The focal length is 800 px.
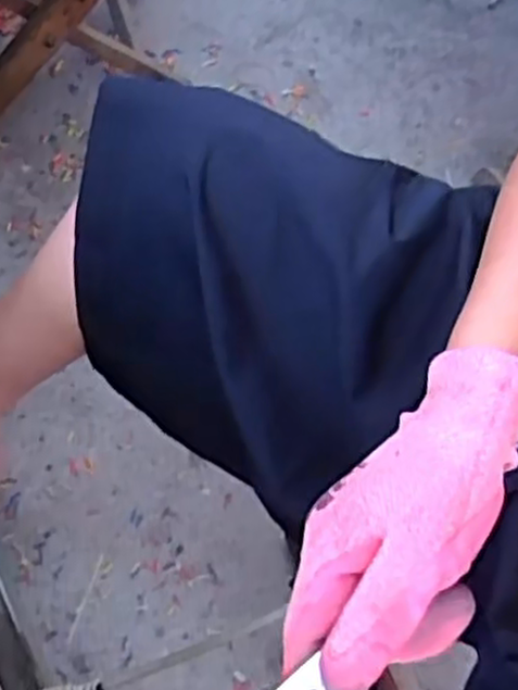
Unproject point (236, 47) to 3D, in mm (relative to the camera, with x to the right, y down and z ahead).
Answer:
(-36, -480, 1248)

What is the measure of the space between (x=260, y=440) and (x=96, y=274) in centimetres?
17.6

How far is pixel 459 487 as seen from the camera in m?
0.33

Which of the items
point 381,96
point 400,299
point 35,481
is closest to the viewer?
point 400,299

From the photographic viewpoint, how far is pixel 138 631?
899 mm

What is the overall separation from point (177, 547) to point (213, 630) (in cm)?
9.4

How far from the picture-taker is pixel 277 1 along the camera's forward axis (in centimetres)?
131.6

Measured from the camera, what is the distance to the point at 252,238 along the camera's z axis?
1.666ft

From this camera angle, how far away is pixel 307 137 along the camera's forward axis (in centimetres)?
52.5

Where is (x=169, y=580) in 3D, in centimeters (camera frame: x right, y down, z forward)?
(-10.0, 25.6, 92.4)

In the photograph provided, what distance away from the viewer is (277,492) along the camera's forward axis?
539mm

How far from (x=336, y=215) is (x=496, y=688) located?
268mm

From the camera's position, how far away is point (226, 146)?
508 mm

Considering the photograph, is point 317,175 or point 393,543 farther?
point 317,175

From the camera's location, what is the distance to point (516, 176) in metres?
0.42

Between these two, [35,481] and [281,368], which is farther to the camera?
[35,481]

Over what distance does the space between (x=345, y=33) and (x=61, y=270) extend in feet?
2.86

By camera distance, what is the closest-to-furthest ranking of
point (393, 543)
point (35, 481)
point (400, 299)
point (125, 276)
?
point (393, 543) < point (400, 299) < point (125, 276) < point (35, 481)

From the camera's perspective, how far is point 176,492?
0.96 m

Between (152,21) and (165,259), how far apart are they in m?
0.91

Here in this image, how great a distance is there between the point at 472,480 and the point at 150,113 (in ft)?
1.07

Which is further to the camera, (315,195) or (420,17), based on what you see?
(420,17)

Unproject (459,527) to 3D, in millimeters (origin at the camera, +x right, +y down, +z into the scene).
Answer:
(74, 66, 320)
